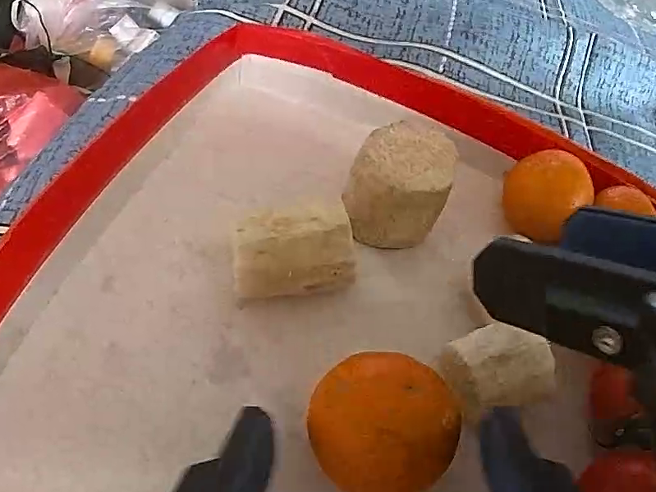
I need the width of the orange near (381, 417). Report lengths in millimetres.
36 mm
Please tell me the depth of the orange near (381, 417) as seen from the camera. Report lengths in millimetres.
107 mm
